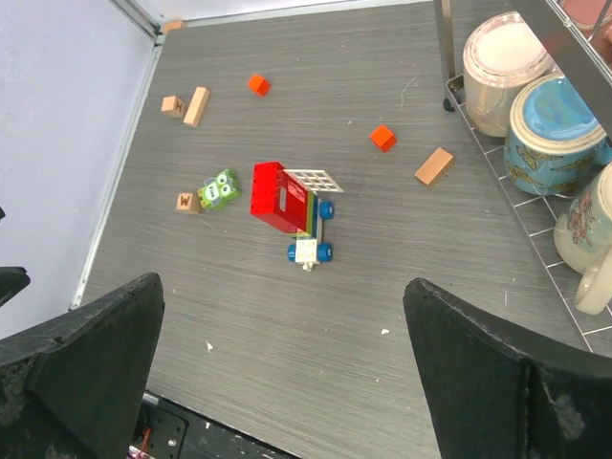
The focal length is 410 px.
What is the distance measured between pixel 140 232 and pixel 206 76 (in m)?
0.330

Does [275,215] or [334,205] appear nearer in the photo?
[275,215]

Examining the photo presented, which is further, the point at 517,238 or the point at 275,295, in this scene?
the point at 275,295

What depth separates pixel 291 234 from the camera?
2.104 ft

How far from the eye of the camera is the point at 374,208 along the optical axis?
23.74 inches

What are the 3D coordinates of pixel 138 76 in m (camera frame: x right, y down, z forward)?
(-0.386, -0.350, 0.935)

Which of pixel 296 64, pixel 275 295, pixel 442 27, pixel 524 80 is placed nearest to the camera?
pixel 524 80

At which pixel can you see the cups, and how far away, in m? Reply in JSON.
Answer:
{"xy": [607, 225], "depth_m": 0.334}

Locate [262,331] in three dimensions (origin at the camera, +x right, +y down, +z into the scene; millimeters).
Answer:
(-66, 154, 621)

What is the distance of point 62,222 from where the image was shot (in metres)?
0.823

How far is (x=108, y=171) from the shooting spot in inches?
35.54

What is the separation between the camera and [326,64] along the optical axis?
0.702 m

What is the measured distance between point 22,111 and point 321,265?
0.606m

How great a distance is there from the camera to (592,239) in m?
0.367

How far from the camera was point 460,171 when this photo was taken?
0.568m

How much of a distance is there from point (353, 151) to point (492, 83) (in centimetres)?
25.1

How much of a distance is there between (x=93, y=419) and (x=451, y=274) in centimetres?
50.5

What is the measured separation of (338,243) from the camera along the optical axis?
0.611 metres
